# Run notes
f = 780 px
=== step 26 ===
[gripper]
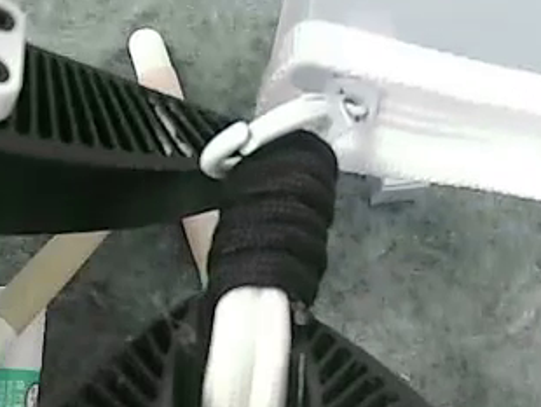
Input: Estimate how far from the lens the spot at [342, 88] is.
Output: 5.5 in.
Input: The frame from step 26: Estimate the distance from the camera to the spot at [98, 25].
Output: 10.2 in.
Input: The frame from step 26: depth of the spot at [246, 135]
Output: 5.4 in.
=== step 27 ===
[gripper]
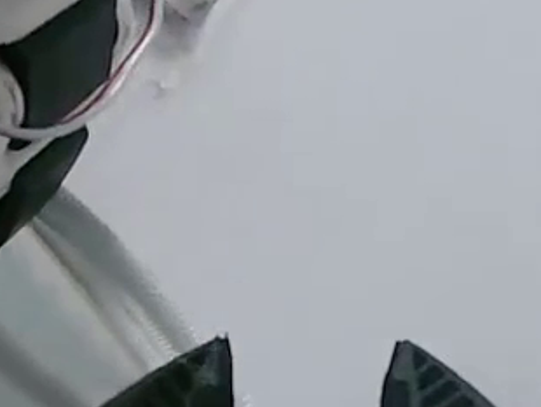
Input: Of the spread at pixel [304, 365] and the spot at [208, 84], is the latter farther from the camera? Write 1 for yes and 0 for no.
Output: 1
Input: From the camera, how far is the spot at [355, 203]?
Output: 19.4 in.
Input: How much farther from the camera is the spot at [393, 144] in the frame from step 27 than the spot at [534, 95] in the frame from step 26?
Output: 13.7 in.
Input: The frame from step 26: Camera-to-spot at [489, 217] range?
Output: 9.9 in.
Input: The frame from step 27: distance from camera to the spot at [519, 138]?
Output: 17.8 in.
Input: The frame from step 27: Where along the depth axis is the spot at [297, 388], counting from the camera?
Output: 19.0 in.
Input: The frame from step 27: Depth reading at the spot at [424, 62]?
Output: 19.4 in.
